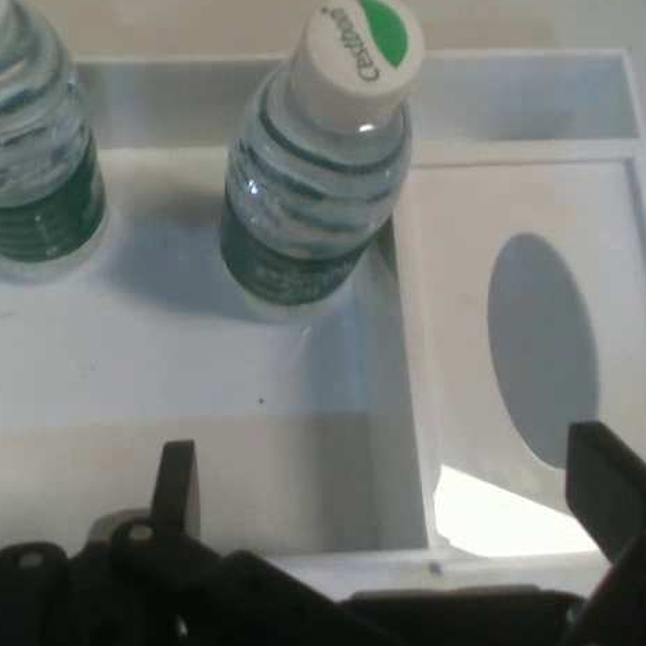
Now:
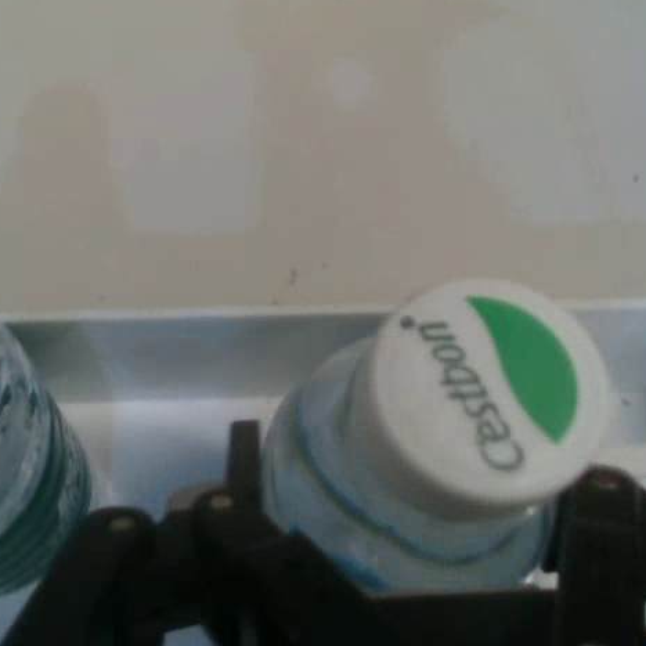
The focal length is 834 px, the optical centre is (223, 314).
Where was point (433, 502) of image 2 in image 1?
[321, 90]
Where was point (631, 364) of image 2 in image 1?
[489, 113]
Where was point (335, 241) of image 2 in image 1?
[280, 31]
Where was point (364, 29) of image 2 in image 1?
out of view
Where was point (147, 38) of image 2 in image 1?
out of view
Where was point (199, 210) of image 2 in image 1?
[174, 6]
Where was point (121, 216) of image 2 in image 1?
[111, 9]
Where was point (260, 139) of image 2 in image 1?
out of view
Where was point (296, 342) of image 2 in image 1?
[250, 88]
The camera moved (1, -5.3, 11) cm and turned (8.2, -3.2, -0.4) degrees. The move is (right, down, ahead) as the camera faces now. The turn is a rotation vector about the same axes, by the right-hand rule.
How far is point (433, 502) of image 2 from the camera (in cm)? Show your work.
Same point in image 1: (321, 90)
Lens distortion: small
Corrected for the turn = (321, 90) rotated by (-8.2, 3.2, 0.4) degrees = (366, 214)
Shift in y = 214 - 502 = -288 px
Pixels from centre = 214 - 314 = -100 px
Depth = (focal length * move down - pixels from centre * move ahead) / shift = (834 * (-5.3) - (-100) * 11) / (-288) = (-4420.2 - (-1100)) / (-288) = -3320.2 / (-288) = 11.5 cm
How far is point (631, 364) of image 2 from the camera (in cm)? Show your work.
Same point in image 1: (489, 113)
Lens distortion: small
Corrected for the turn = (489, 113) rotated by (-8.2, 3.2, 0.4) degrees = (535, 235)
Shift in y = 235 - 364 = -129 px
Pixels from centre = 235 - 314 = -79 px
Depth = (focal length * move down - pixels from centre * move ahead) / shift = (834 * (-5.3) - (-79) * 11) / (-129) = (-4420.2 - (-869)) / (-129) = -3551.2 / (-129) = 27.5 cm
